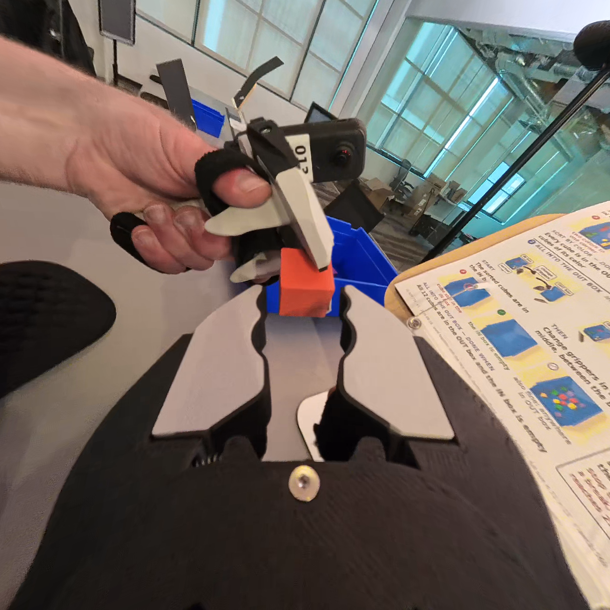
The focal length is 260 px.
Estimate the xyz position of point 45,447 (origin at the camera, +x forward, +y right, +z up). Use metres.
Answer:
(0.203, -0.206, -0.113)

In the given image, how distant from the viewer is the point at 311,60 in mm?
4079

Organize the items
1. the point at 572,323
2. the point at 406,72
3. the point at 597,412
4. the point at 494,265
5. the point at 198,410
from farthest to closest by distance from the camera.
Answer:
1. the point at 406,72
2. the point at 494,265
3. the point at 572,323
4. the point at 597,412
5. the point at 198,410

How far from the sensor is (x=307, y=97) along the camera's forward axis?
4428 millimetres

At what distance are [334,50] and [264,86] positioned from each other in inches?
49.10

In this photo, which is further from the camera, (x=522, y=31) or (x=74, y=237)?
(x=522, y=31)

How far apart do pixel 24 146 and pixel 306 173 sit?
0.603 ft

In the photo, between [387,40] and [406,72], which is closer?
[387,40]

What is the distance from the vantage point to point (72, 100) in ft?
0.485

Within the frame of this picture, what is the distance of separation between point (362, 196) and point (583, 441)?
1.360 m

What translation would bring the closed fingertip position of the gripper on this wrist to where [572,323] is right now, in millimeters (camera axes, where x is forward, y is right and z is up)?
(75, 229, -25)

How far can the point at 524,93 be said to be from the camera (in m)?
4.495

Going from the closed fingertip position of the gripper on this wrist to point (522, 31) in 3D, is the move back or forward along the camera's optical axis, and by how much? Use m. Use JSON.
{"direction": "forward", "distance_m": 2.319}

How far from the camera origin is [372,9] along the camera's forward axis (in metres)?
3.839

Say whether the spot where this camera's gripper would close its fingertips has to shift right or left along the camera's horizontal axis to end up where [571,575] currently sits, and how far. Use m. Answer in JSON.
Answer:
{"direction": "right", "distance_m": 0.045}

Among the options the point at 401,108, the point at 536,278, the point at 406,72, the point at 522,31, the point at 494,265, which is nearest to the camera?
the point at 536,278

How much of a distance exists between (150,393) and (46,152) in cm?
17.9

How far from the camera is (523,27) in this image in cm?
241.8

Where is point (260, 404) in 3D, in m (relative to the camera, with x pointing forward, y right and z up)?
(0.071, -0.012, -0.027)

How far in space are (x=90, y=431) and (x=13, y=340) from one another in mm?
108

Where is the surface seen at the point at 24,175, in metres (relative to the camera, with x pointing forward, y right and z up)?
(0.157, -0.172, 0.079)

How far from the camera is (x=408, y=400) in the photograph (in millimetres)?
70

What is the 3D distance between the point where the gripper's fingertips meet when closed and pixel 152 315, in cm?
26.4

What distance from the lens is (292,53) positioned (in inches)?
155.46

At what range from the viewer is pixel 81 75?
15.1 centimetres

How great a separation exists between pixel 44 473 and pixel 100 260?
0.251 metres

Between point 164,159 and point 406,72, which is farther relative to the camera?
point 406,72
